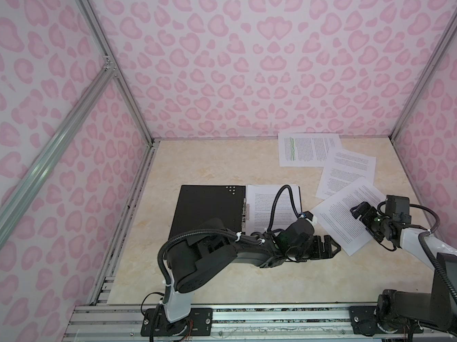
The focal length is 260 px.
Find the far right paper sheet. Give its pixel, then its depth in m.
(345, 170), 1.110 m
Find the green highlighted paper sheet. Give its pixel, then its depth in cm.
(295, 150), 119.0 cm
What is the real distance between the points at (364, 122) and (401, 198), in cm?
57.3
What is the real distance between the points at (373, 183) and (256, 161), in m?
0.504
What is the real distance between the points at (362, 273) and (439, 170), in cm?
51.0
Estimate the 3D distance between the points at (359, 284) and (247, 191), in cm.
50.4
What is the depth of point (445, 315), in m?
0.434
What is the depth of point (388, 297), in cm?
67.2
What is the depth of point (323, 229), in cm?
93.6
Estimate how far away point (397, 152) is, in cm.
124.1
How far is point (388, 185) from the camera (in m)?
1.063
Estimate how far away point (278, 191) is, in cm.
72.8
